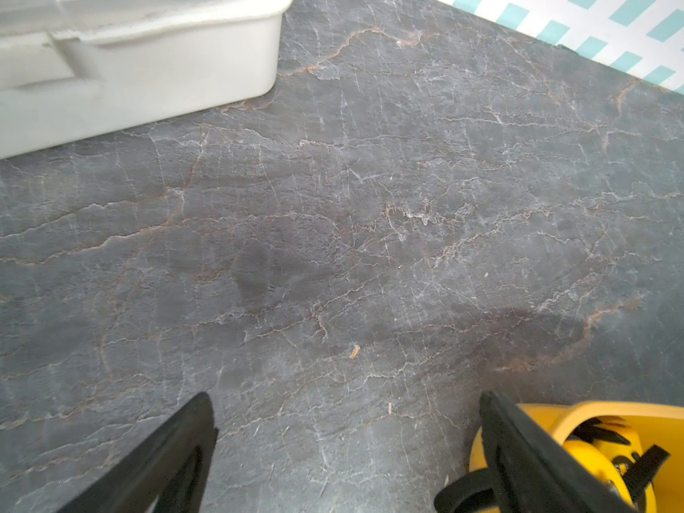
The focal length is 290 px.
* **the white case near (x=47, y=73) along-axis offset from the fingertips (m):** 0.08
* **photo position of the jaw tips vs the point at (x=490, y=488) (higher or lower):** higher
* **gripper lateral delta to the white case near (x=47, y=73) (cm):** left 13
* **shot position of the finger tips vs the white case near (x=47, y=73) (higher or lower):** lower
